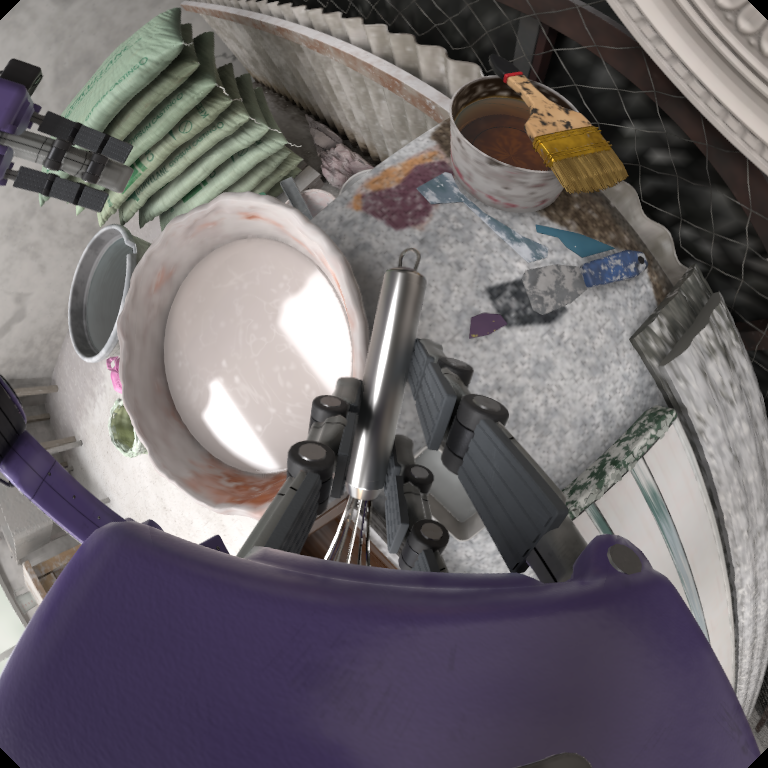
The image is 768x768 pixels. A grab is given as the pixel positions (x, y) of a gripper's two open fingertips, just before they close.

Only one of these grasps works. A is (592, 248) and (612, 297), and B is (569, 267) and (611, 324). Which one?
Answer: A

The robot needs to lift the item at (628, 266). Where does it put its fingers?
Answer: [[604, 247], [621, 291]]

